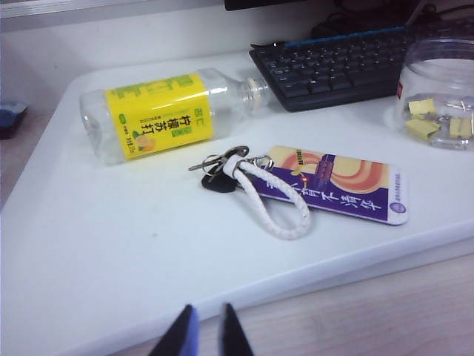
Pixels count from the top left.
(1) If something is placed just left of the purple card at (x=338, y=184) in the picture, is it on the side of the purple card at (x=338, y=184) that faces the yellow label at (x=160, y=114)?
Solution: Yes.
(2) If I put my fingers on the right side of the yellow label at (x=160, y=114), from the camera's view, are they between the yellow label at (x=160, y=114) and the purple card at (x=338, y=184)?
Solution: Yes.
